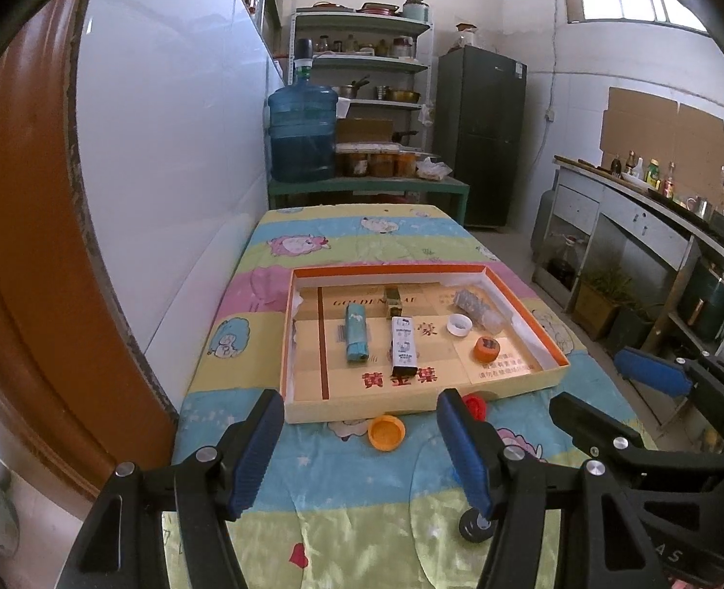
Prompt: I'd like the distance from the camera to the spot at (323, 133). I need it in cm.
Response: 100.9 cm.

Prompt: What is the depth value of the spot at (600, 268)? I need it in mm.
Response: 1153 mm.

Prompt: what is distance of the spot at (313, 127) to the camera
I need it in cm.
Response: 97.8 cm.

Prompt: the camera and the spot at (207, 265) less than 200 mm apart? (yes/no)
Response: No.

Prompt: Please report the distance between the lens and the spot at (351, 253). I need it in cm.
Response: 52.9 cm.

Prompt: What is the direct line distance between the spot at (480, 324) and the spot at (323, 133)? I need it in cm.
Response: 96.5 cm.

